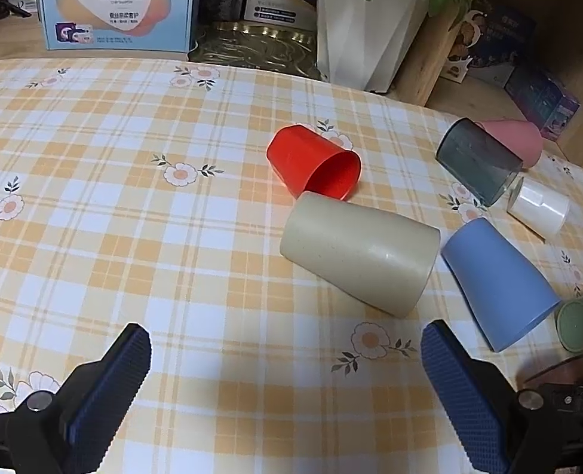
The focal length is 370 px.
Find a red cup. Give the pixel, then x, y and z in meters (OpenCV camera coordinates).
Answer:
(315,169), at (0.019, -0.053, 0.284)

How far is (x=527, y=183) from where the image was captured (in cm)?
36.6

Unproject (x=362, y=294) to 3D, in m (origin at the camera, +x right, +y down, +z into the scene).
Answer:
(0.051, 0.042, 0.260)

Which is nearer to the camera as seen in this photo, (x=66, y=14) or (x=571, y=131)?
(x=66, y=14)

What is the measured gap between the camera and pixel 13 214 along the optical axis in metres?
0.257

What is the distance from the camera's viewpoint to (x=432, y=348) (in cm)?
10.7

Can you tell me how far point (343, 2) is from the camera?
0.401m

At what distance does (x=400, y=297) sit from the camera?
0.240m

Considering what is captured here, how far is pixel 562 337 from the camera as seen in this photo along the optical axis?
294 mm

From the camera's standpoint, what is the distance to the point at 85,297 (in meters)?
0.234

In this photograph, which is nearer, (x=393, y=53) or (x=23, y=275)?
(x=23, y=275)

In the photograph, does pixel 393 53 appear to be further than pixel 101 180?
Yes

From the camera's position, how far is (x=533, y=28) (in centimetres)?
61.1

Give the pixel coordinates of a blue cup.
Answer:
(497,283)

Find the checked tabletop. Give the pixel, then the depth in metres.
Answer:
(77, 208), 0.278 metres

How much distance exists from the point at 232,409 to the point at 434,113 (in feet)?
1.549

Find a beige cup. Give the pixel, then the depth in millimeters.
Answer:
(360, 253), 243 millimeters

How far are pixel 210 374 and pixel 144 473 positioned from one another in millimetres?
81

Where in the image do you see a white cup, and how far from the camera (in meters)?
[540,205], 0.355 meters

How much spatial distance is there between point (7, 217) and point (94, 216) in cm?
8.8

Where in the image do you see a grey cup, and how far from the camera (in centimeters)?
(479, 161), 37.5 centimeters

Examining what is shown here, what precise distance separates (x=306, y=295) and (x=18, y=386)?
22.4 centimetres

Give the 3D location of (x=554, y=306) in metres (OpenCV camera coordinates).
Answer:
(0.209, 0.057, 0.235)
